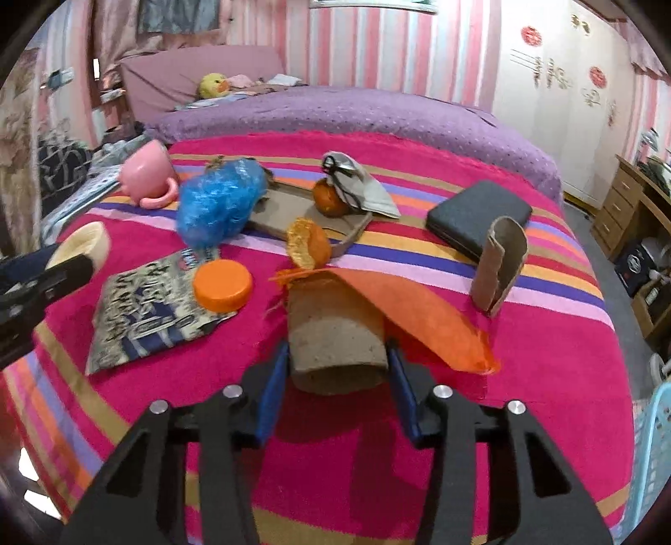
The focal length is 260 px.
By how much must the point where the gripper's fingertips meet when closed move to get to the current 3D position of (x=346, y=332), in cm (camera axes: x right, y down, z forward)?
(0.3, -1.3, -2.4)

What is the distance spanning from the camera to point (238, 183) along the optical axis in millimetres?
179

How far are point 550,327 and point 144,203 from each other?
16.96 inches

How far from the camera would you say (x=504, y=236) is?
0.466 feet

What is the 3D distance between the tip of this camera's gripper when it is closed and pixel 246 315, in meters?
0.064

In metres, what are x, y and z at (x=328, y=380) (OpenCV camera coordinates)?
(-0.004, 0.049, 0.113)

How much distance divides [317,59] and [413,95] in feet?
4.405

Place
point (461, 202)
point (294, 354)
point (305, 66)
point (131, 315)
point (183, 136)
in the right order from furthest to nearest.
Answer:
point (305, 66) > point (183, 136) > point (461, 202) > point (131, 315) > point (294, 354)

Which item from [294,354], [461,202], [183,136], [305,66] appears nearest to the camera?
[294,354]

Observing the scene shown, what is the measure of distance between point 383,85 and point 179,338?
2929 millimetres

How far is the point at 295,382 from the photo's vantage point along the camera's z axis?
10.9 cm

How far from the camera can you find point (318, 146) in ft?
1.092

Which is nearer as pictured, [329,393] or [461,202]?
[329,393]

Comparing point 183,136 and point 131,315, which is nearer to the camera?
point 131,315

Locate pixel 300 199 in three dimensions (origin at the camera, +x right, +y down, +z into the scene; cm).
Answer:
(-3.6, -7.7, 25.5)

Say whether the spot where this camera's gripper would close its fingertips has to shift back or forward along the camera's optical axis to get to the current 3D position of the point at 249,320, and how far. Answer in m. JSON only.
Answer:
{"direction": "forward", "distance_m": 0.022}

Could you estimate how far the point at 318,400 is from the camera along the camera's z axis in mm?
118

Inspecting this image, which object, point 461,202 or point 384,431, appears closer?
point 384,431

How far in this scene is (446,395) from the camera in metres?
0.071

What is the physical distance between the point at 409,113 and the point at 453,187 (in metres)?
0.779

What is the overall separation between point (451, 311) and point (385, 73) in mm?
2890

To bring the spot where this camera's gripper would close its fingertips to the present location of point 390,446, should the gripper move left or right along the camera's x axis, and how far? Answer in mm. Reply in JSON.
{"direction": "right", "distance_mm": 24}

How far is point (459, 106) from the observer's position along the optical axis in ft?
4.956

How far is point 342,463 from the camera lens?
95 millimetres

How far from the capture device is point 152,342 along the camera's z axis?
0.124 m

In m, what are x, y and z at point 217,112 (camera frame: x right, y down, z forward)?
(-0.587, -0.805, 0.995)

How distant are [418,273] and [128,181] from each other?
0.340 meters
